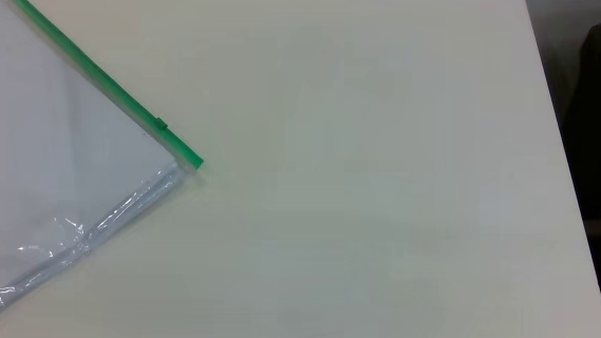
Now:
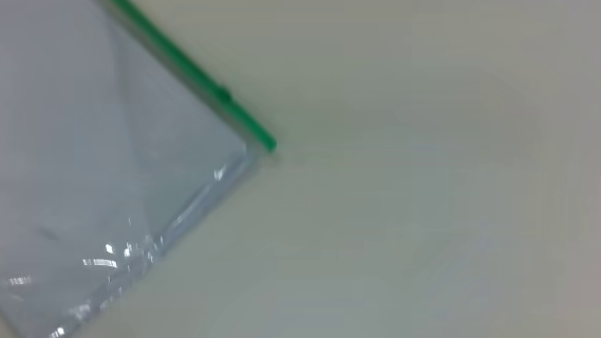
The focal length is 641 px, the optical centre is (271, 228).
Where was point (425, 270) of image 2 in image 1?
[327, 265]
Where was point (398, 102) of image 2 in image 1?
[307, 139]
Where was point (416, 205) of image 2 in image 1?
[321, 214]
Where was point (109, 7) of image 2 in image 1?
[64, 56]
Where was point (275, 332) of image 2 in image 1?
[192, 313]
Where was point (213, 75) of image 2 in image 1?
[152, 110]
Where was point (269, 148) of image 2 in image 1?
[197, 165]
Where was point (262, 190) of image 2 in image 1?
[188, 198]
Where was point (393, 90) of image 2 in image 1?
[303, 130]
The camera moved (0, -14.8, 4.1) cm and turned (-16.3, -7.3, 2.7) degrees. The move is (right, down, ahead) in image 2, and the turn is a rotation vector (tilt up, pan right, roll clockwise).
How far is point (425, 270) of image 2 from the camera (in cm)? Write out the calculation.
Match in image 1: (327, 265)
Lens distortion: small
Without the rotation = (327, 265) rotated by (16.3, 7.3, -2.7) degrees = (411, 74)
Shift in y = 74 - 270 = -196 px
Pixels from centre = 74 - 228 = -154 px
Depth = (focal length × move down - pixels from centre × move ahead) / shift = (641 × (-14.8) - (-154) × 4.1) / (-196) = (-9486.8 - (-631.4)) / (-196) = -8855.4 / (-196) = 45.2 cm
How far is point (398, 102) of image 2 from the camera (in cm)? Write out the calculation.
Match in image 1: (307, 139)
Lens distortion: small
Without the rotation = (307, 139) rotated by (16.3, 7.3, -2.7) degrees = (388, -67)
Shift in y = -67 - 102 = -169 px
Pixels from centre = -67 - 228 = -295 px
Depth = (focal length × move down - pixels from centre × move ahead) / shift = (641 × (-14.8) - (-295) × 4.1) / (-169) = (-9486.8 - (-1209.5)) / (-169) = -8277.3 / (-169) = 49.0 cm
